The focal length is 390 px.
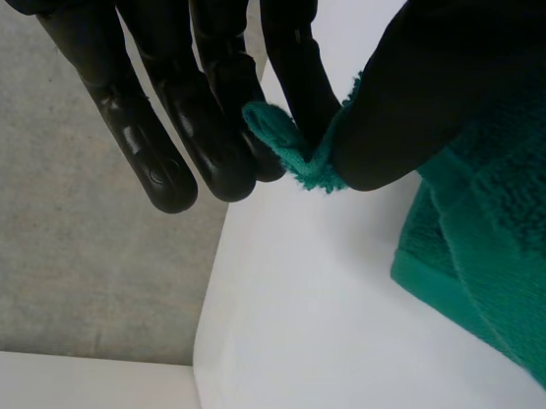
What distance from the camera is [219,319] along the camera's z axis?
0.478 meters

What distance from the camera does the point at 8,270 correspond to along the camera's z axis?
49.7cm

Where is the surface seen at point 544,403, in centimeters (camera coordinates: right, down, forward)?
(8.2, 6.0, 11.5)

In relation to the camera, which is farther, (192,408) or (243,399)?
(192,408)

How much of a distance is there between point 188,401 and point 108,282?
0.194m

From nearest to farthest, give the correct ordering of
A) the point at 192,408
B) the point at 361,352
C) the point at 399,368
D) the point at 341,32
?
1. the point at 399,368
2. the point at 361,352
3. the point at 341,32
4. the point at 192,408

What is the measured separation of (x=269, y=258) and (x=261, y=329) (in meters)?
0.065

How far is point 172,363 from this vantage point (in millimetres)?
582

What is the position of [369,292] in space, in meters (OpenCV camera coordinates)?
(0.052, 0.047, 0.208)

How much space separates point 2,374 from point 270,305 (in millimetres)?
360

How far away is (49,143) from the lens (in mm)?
488

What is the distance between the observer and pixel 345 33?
323 mm

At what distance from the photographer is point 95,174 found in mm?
511

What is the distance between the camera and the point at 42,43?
468 mm

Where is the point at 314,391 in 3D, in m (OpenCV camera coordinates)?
(0.025, 0.115, 0.236)

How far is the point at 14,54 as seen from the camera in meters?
0.460

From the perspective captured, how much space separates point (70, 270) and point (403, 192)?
0.479m

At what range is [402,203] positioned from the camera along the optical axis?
0.200 meters

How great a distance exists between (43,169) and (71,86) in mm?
112

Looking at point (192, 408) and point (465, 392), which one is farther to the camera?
point (192, 408)

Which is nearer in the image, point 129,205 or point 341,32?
point 341,32

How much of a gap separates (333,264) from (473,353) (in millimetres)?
115

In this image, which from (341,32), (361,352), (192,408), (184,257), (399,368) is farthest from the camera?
(184,257)
